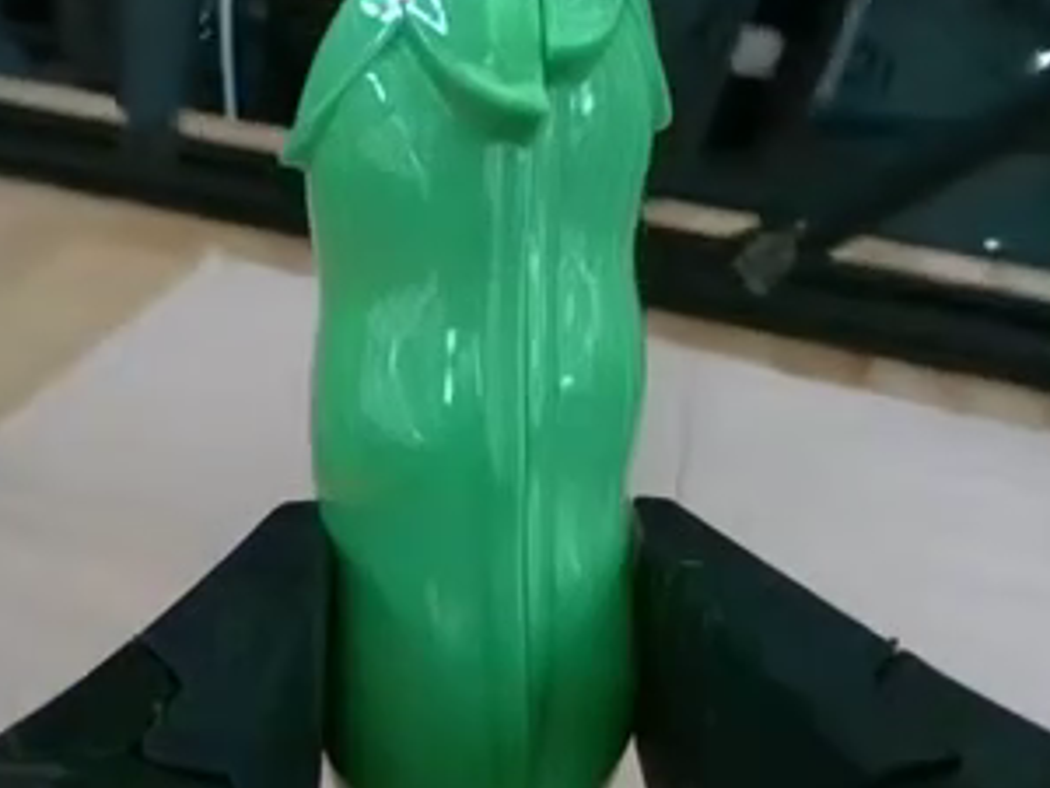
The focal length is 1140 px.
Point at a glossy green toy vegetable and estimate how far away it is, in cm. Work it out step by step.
Pixel: (488, 103)
Edge pixels: (317, 373), (638, 393)
Span in the image = √((638 − 317)² + (393 − 373)²) = 322 px
True span ≈ 2.7 cm
Depth = focal length × true span ÷ span in the image = 1140 × 2.7 ÷ 322 = 9.6 cm
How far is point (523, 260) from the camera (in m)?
0.090
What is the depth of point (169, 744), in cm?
6.3
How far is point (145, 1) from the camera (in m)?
0.214
